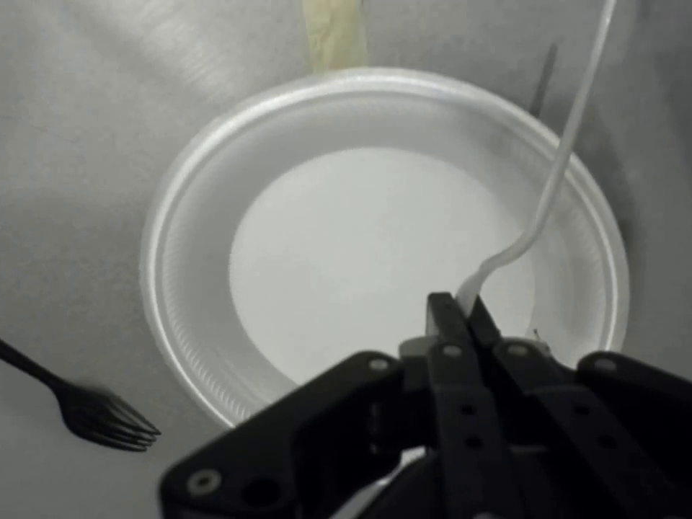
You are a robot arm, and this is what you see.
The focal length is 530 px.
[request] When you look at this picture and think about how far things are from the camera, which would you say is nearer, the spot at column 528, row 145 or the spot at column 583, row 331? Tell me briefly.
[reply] Should be the spot at column 528, row 145.
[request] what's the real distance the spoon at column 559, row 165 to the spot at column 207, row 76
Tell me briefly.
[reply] Just about 15.2 cm.
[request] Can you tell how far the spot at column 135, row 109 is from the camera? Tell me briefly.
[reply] Roughly 24.3 cm from the viewpoint.
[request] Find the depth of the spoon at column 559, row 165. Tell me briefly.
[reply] Close to 20.4 cm.
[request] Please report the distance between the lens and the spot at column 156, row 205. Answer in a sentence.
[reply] The camera is 25.1 cm from the spot at column 156, row 205.
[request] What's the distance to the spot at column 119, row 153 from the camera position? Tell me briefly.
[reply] Estimated at 25.4 cm.
